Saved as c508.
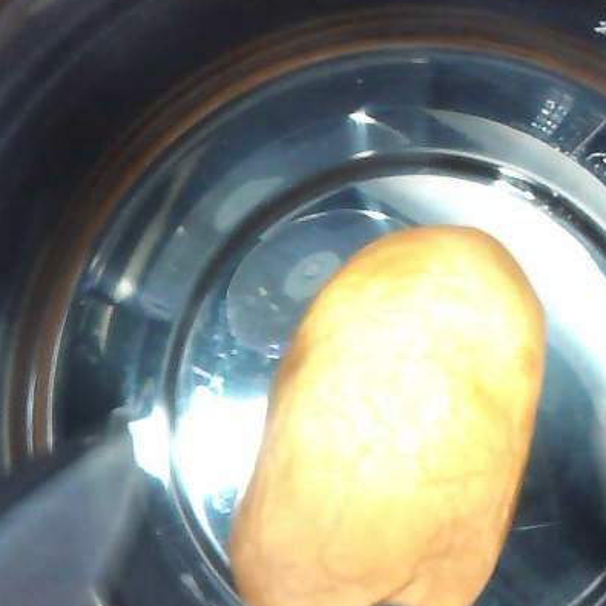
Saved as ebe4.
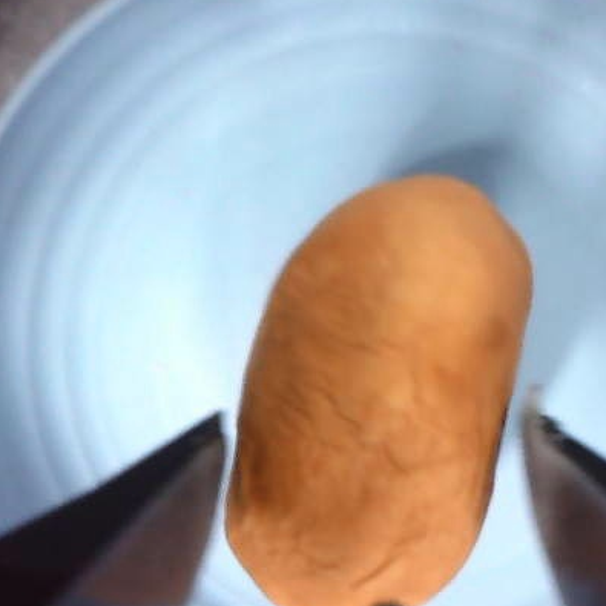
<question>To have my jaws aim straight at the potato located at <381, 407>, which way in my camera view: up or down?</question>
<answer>Up.</answer>
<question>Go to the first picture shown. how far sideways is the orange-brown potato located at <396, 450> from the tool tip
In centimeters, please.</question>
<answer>0.3 cm to the right.</answer>
